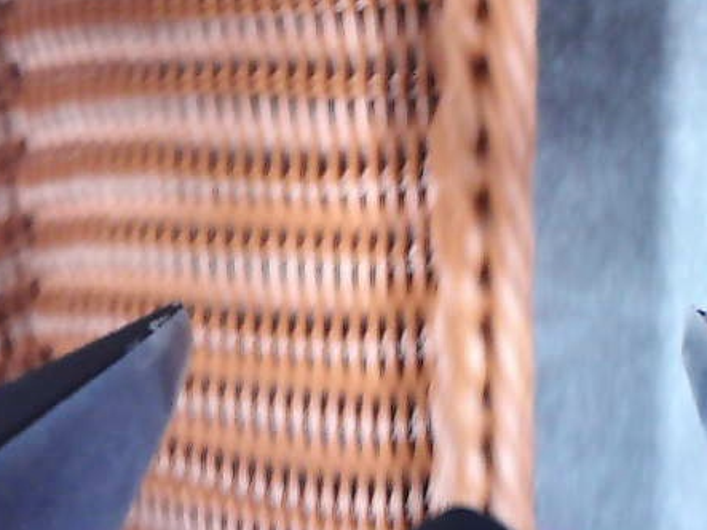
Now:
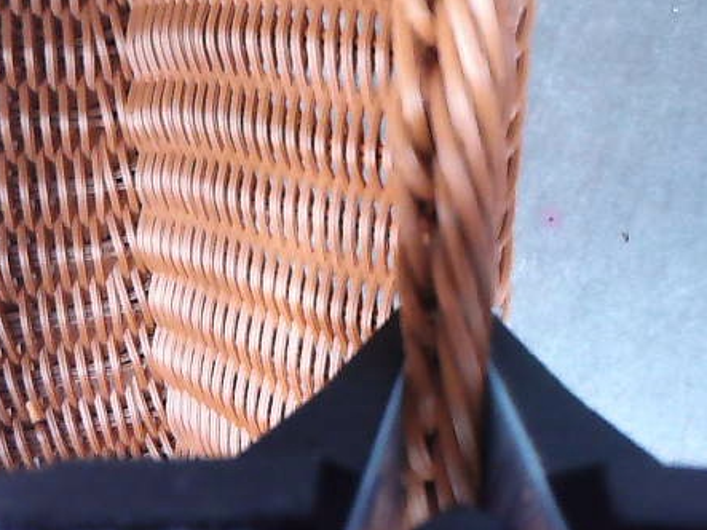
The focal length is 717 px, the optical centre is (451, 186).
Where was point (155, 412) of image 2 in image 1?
out of view
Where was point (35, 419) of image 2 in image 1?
out of view
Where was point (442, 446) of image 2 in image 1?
on the gripper
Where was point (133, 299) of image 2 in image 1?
out of view
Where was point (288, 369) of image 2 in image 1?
out of view
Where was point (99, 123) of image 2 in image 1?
out of view
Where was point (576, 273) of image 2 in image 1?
out of view
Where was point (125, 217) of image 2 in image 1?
out of view
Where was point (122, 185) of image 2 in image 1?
out of view
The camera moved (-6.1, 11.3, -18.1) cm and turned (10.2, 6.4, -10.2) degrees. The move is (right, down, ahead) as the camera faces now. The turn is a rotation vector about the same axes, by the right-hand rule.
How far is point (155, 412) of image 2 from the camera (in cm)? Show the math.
Match in image 1: out of view, so can't triangulate
Depth by eye ≈ 24.9 cm
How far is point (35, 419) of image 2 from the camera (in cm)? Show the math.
Match in image 1: out of view, so can't triangulate
Depth by eye ≈ 23.3 cm
